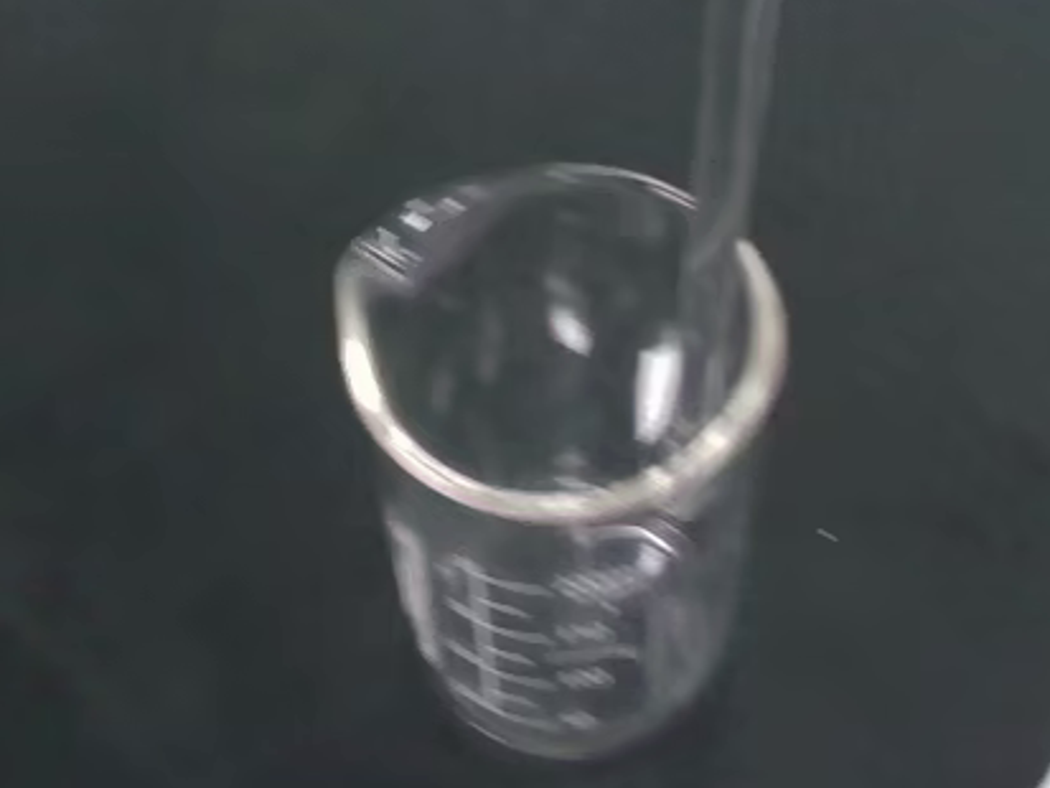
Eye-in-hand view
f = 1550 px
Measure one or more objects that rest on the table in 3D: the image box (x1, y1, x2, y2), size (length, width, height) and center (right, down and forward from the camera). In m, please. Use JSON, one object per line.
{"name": "clear glass beaker", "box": [336, 165, 786, 757], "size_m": [0.066, 0.065, 0.097], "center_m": [0.008, 0.015, 0.281]}

